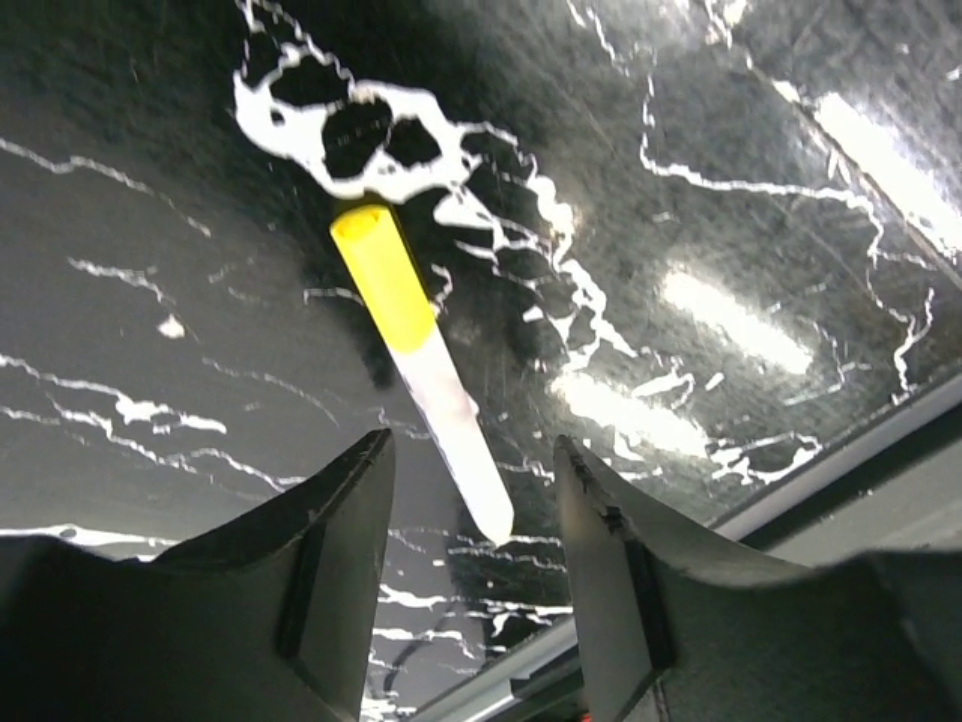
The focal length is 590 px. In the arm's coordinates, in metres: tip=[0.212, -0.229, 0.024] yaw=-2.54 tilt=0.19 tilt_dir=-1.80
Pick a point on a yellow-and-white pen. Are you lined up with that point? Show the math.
Yellow-and-white pen: at (418, 354)
Spot straight below the gripper: (470, 411)
Offset right in the image ≈ -0.012 m
Offset up in the image ≈ 0.025 m
Image right, in the arm's axes = (cos(yaw), sin(yaw)) = (cos(-2.54), sin(-2.54)) = (-0.824, -0.566)
Image up, in the arm's axes = (-sin(yaw), cos(yaw)) = (0.566, -0.824)
Move = offset right × image right + offset up × image up = -0.012 × (-0.824, -0.566) + 0.025 × (0.566, -0.824) = (0.024, -0.014) m
Target = tip + move = (0.212, -0.229) + (0.024, -0.014) = (0.236, -0.243) m
Length of the move = √(0.024² + (-0.014)²) = 0.028 m
Lined up (within 0.02 m)? 0.028 ≥ 0.02, so no
